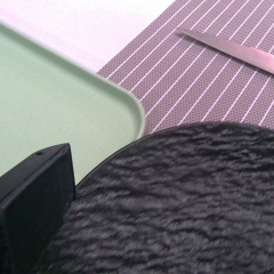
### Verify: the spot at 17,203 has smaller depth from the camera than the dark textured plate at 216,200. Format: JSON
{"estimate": true}

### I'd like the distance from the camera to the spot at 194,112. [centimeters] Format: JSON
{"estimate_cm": 19.1}

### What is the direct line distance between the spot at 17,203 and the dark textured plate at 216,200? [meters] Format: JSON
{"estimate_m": 0.110}

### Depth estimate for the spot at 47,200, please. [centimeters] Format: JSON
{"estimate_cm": 7.8}

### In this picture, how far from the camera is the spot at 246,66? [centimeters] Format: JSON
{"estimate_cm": 20.8}

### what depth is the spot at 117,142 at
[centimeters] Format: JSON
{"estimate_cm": 18.3}

